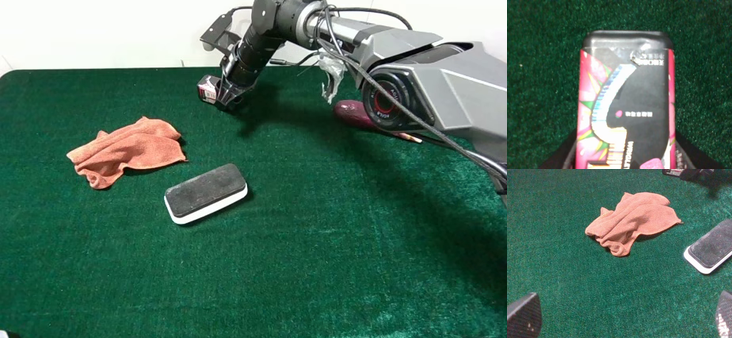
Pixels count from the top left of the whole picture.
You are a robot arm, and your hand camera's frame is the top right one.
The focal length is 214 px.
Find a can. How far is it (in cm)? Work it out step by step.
Location: (624, 106)
Endpoints: (578, 99), (674, 99)
Size in pixels = 674 - 578 = 96 px
True size ≈ 3.8 cm
Distance = focal length × true size / size in pixels = 214 × 3.8 / 96 = 8.5 cm
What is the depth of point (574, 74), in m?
0.13
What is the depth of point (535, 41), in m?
0.13
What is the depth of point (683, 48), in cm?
13.7
